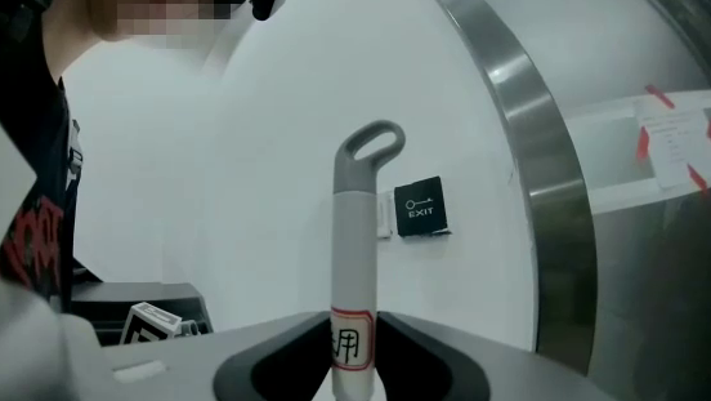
* **the black exit sign aperture needed (inches):** 3.1
* **the black exit sign distance from viewpoint (inches):** 12.0
